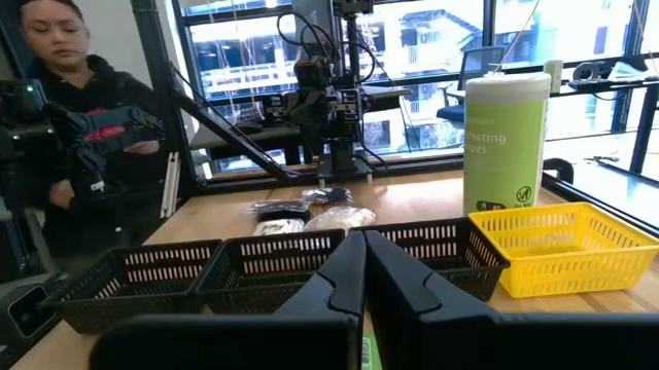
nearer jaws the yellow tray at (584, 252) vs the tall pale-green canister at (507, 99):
yellow tray
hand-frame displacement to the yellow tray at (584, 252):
23.0 cm right; 11.8 cm down; 18.4 cm forward
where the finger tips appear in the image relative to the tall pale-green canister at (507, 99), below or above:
below
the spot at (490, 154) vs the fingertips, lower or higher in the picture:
higher
